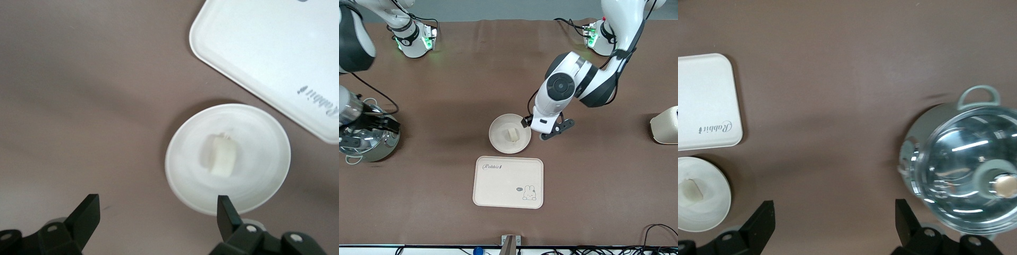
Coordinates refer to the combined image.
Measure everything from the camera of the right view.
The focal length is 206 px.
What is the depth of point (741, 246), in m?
0.094
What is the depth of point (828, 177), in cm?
51.4
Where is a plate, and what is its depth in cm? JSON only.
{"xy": [710, 204], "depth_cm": 52.8}
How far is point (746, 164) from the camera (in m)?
0.515
